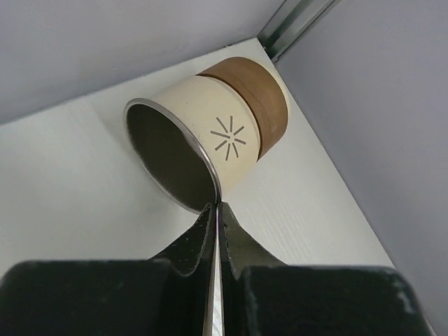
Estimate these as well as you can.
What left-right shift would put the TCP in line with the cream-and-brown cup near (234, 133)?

0.9 cm to the right

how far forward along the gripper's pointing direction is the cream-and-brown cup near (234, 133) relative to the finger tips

~2.3 cm

